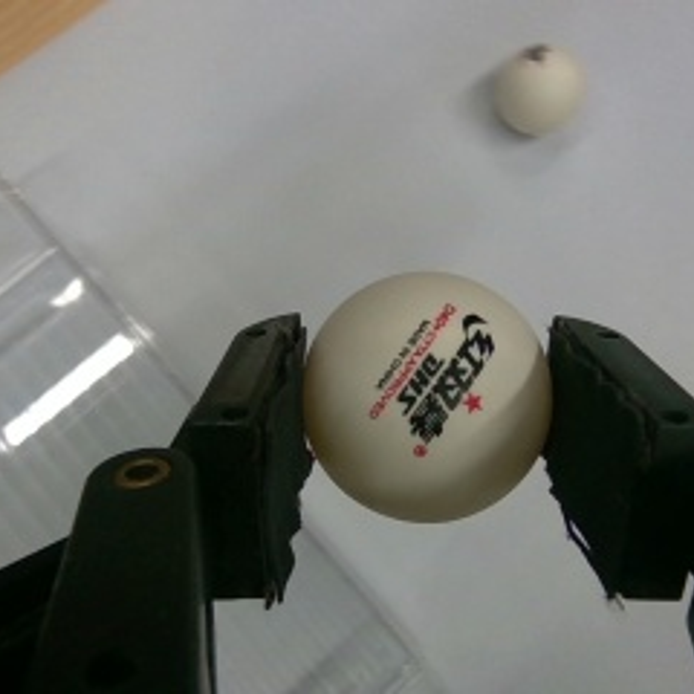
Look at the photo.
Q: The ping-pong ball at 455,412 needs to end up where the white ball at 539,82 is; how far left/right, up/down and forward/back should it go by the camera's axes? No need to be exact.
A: right: 7cm / up: 13cm / forward: 20cm
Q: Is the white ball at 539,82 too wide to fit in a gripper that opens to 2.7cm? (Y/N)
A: Y
